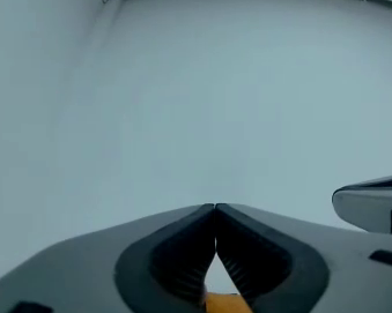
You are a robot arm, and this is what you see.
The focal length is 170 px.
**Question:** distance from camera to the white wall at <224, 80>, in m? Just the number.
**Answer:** 0.747

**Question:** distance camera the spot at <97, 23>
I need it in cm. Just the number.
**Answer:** 96.0

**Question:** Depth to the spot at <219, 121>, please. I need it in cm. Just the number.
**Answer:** 72.0

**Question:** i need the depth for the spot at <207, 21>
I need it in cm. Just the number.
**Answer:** 83.1

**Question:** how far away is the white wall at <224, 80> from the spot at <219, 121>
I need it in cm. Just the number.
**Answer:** 21.2

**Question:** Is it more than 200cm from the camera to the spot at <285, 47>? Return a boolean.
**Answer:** False

